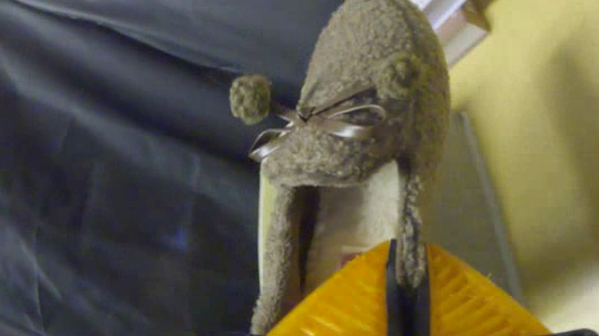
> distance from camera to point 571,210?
8.9 inches
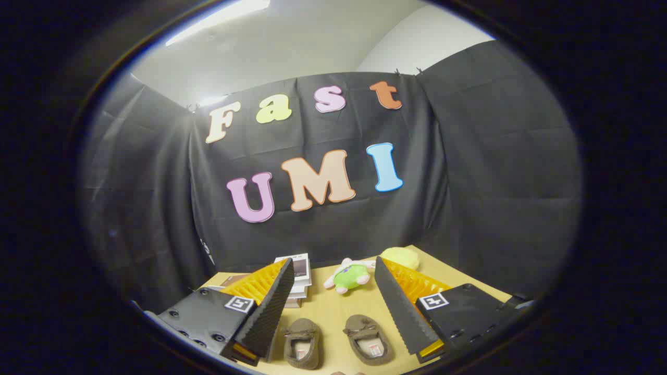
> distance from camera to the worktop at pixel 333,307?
18.6 inches
